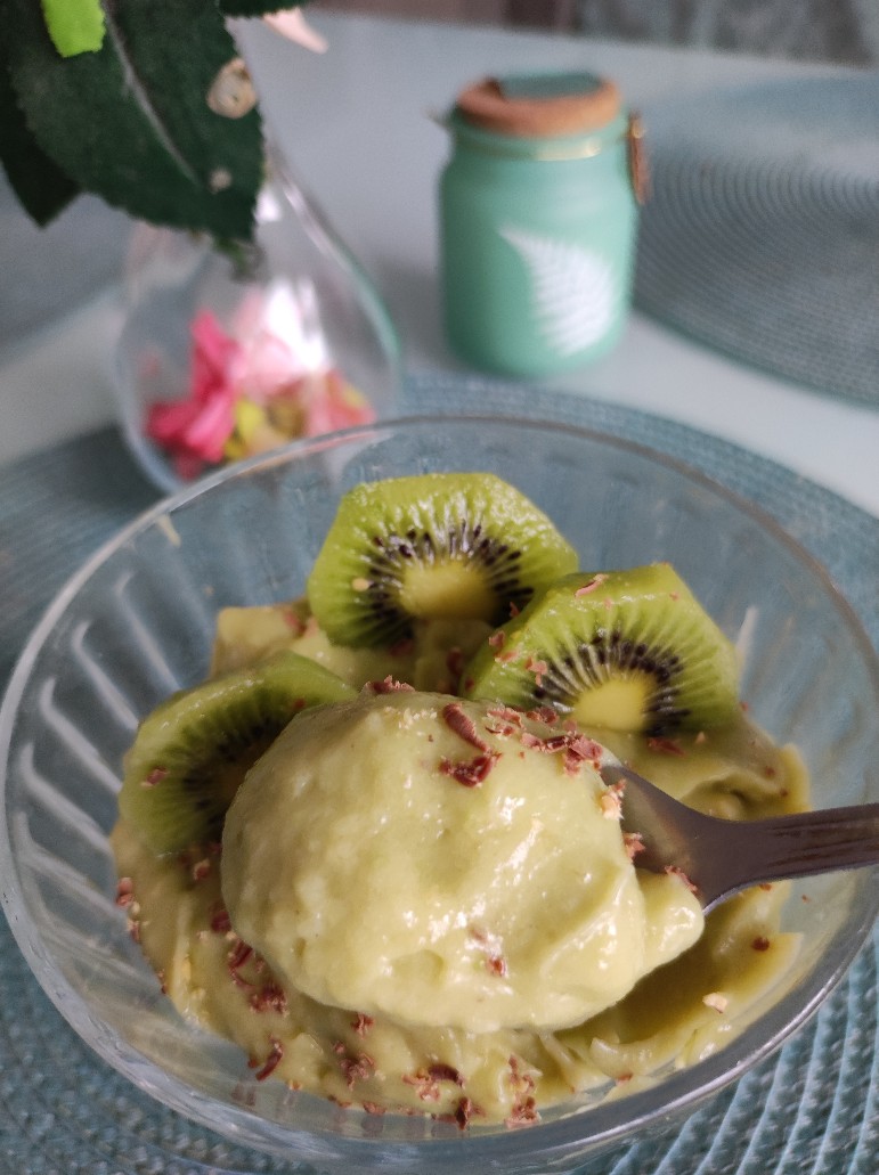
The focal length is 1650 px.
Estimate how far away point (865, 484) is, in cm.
41.9
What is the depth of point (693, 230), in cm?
51.3
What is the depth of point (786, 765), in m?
0.327
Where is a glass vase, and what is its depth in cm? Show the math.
Location: (249, 340)
Opposite edges: (123, 424), (358, 264)
Size in pixels = √((358 - 123)² + (424 - 264)²) = 284 px
Real size ≈ 7.4 cm
Distance from the camera = focal length · real size / size in pixels = 1650 · 7.4 / 284 = 43.0 cm
